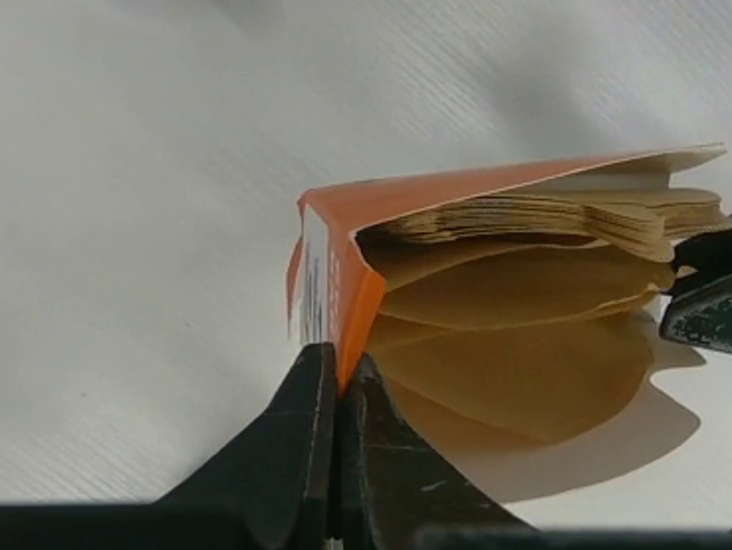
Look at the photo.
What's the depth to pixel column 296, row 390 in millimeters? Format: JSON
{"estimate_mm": 118}

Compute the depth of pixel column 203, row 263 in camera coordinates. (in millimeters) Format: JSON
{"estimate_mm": 366}

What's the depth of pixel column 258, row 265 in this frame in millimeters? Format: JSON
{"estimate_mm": 370}

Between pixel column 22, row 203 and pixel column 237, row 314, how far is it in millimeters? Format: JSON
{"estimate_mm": 112}

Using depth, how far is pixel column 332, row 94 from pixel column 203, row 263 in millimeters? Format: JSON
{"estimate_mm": 100}

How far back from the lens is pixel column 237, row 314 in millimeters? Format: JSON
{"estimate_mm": 372}

